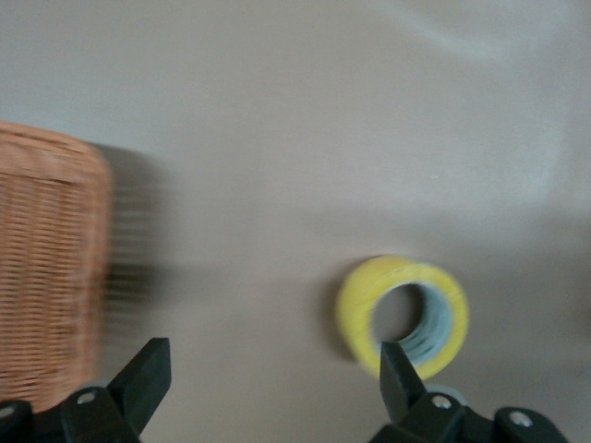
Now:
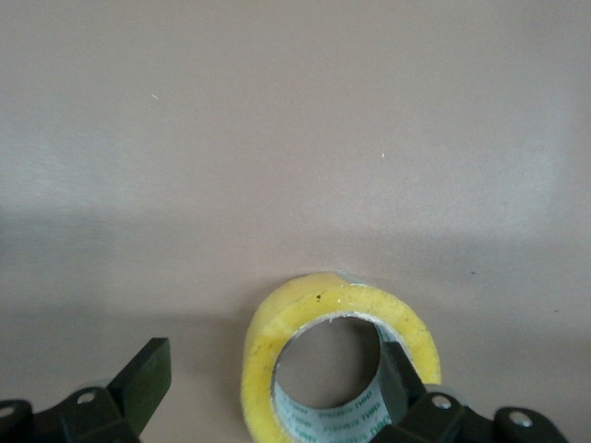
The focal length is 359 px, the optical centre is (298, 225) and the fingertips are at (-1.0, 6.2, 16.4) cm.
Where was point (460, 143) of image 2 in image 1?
[486, 169]
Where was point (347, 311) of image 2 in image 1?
[412, 281]
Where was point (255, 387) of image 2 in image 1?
[357, 325]
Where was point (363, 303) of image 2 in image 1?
[423, 275]
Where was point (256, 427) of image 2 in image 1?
[358, 348]
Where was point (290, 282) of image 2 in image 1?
[371, 261]
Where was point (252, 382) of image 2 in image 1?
[355, 322]
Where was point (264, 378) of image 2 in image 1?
[362, 320]
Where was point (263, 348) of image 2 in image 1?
[362, 302]
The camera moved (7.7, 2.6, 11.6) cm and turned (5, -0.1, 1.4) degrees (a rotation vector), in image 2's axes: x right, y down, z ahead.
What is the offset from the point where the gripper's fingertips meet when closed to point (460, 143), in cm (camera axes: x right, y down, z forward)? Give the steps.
In image 1: (486, 169)
Lens distortion: small
Corrected for the turn = (486, 169) rotated by (-5, 0.1, -1.4) degrees = (484, 196)
Shift in y = 196 - 143 = 53 px
Pixels from centre = 196 - 225 = -29 px
Depth = (focal length · move down - pixels from centre · move ahead) / shift = (359 · 2.6 - (-29) · 11.6) / 53 = (933.4 - (-336.4)) / 53 = 1269.8 / 53 = 24.0 cm
Right of the camera = (x - centre x) · depth / focal length = (460 - 298) · 24.0 / 359 = 10.8 cm
Down from the camera = (y - centre y) · depth / focal length = (143 - 225) · 24.0 / 359 = -5.5 cm
Offset = (right, down, depth) - fingertips = (10.8, -5.5, 24.0) - (-1.0, 6.2, 16.4) = (11.8, -11.7, 7.6) cm
Is that point where the fingertips would close? no
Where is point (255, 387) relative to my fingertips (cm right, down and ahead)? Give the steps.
In image 1: (357, 325)
Lens distortion: small
Corrected for the turn = (357, 325) rotated by (-5, 0.1, -1.4) degrees = (362, 358)
Shift in x = 362 - 255 = 107 px
Pixels from centre = 362 - 298 = 64 px
Depth = (focal length · move right - pixels from centre · move ahead) / shift = (359 · 7.7 - 64 · 11.6) / 107 = (2764.3 - 742.4) / 107 = 2021.9 / 107 = 18.9 cm
Right of the camera = (x - centre x) · depth / focal length = (255 - 298) · 18.9 / 359 = -2.3 cm
Down from the camera = (y - centre y) · depth / focal length = (387 - 225) · 18.9 / 359 = 8.5 cm
Offset = (right, down, depth) - fingertips = (-2.3, 8.5, 18.9) - (-1.0, 6.2, 16.4) = (-1.3, 2.3, 2.5) cm
Is that point where the fingertips would close? no
